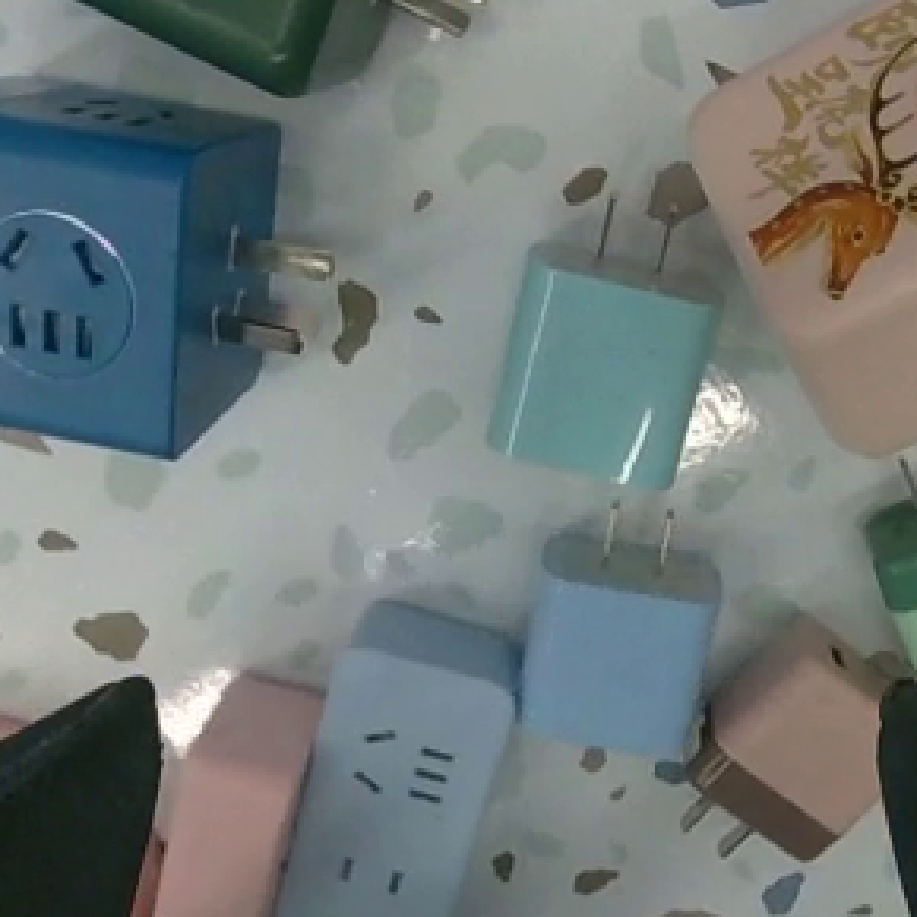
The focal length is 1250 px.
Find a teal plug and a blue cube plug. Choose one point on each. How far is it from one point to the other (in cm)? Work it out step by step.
Teal plug: at (611, 339), depth ≈ 25.4 cm
Blue cube plug: at (624, 615), depth ≈ 28.0 cm
Gap across the image ≈ 5.7 cm
Depth gap = 28.0 − 25.4 = 2.6 cm
Total distance = √(gap across the image² + depth gap²) = √(5.7² + 2.6²) = 6.3 cm
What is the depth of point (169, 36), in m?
0.211
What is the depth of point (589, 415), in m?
0.261
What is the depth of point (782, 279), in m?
0.202
